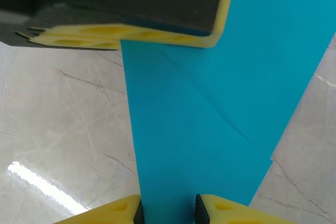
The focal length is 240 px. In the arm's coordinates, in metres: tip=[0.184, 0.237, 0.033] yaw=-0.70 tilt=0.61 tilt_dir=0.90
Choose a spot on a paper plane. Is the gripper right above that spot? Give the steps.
Paper plane: pixel (219, 109)
Spot straight below the gripper: (171, 200)
Offset right in the image ~ 0.024 m
Offset up in the image ~ 0.041 m
Image right, in the arm's axes = (cos(yaw), sin(yaw)) = (cos(-0.70), sin(-0.70)) = (0.765, -0.644)
Image up, in the arm's axes = (-sin(yaw), cos(yaw)) = (0.644, 0.765)
Move = offset right * image right + offset up * image up = 0.024 * (0.765, -0.644) + 0.041 * (0.644, 0.765) = (0.045, 0.016) m
New position = tip + move = (0.184, 0.237) + (0.045, 0.016) = (0.229, 0.253) m
Distance to move = sqrt(0.045**2 + 0.016**2) = 0.048 m
Lined up (within 0.02 m)? 0.048 >= 0.02, so no
